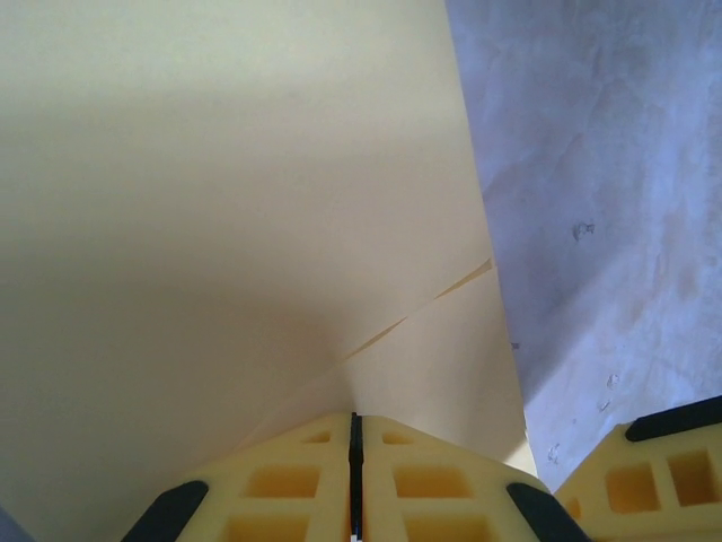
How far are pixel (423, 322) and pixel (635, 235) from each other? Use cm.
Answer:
12.1
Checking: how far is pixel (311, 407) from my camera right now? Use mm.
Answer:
90
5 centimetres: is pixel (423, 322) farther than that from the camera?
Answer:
yes
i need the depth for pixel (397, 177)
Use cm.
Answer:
9.7
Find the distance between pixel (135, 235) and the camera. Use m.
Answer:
0.066
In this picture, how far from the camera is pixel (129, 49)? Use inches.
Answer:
2.5
